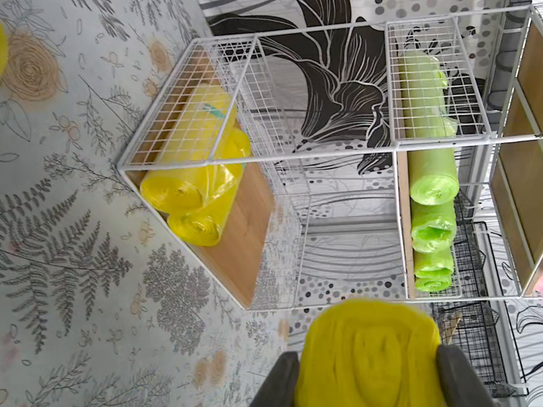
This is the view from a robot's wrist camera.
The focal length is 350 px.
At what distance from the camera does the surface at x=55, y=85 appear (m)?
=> The depth is 0.293 m.
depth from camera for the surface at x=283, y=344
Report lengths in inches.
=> Roughly 29.1 in from the viewpoint.
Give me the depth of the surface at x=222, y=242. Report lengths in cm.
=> 49.0 cm, roughly.
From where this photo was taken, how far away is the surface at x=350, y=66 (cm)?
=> Depth: 54.1 cm.
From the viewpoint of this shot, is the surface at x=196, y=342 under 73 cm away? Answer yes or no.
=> Yes
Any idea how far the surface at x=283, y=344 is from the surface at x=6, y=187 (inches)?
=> About 22.7 in.
